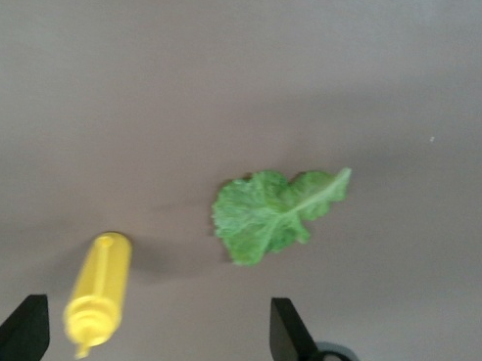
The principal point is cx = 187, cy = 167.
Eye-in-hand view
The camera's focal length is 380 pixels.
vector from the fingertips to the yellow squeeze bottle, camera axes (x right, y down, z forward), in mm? (-73, 70, 168)
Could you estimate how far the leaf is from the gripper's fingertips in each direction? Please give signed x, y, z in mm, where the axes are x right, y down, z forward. (100, -9, 291)
